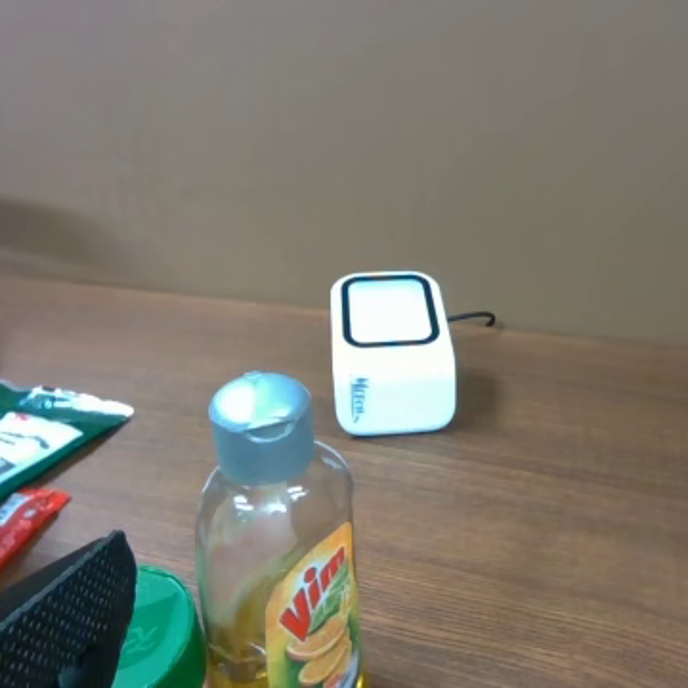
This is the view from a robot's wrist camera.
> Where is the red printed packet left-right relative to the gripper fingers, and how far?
left by 24.8 centimeters
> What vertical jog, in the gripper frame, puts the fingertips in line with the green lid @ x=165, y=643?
down by 10.6 centimeters
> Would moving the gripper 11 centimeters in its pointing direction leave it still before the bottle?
no
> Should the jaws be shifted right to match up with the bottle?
no
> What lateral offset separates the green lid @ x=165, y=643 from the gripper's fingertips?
left by 9.0 centimeters
